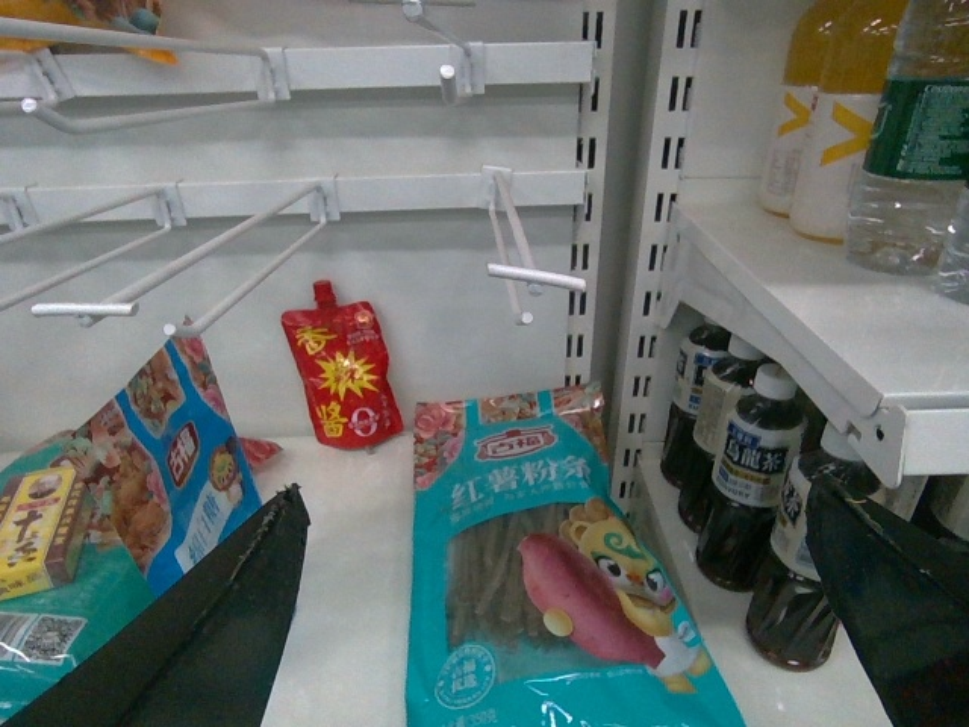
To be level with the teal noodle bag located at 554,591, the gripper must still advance 0.209 meters.
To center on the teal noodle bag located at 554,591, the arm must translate right.
